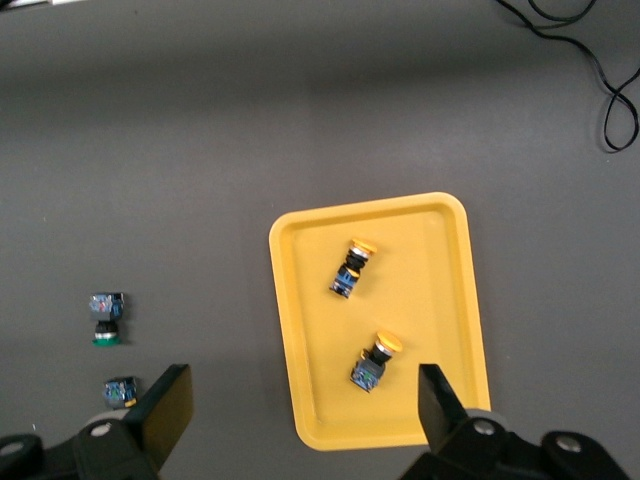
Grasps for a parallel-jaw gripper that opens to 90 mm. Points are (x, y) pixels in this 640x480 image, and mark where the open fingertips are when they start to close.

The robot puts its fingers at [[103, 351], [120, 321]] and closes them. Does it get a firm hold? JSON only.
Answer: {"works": false, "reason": "finger_hits_object"}

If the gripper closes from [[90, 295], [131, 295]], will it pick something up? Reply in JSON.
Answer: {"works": true}

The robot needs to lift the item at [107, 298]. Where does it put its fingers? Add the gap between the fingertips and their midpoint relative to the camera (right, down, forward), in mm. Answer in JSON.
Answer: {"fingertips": [[87, 307], [134, 313]], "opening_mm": 81, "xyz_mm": [-329, 107, 597]}

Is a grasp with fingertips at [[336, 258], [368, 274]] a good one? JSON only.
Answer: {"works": true}

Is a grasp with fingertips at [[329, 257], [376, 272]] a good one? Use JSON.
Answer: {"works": true}

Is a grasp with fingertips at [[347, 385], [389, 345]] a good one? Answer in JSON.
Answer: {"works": false, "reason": "finger_hits_object"}

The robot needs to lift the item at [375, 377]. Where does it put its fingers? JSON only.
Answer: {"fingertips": [[357, 345], [391, 369]]}

